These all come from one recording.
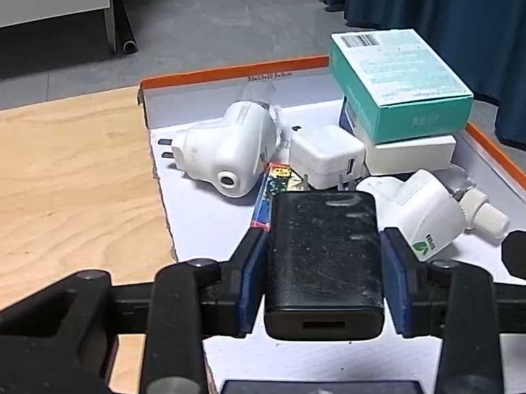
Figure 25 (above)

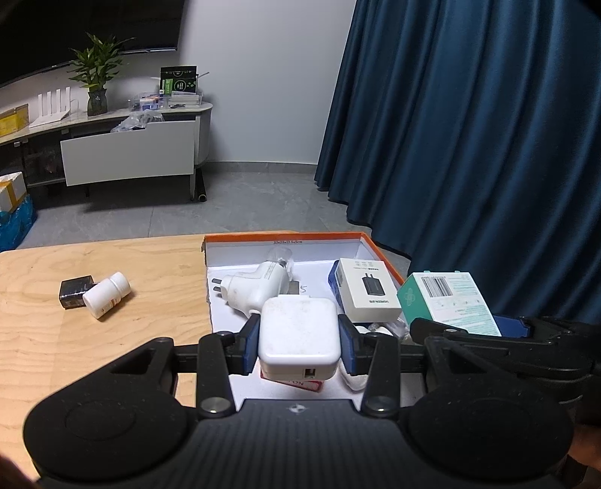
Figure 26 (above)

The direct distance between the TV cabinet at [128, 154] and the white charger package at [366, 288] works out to 41.4 in.
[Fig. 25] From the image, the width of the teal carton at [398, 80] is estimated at 3.0 in.
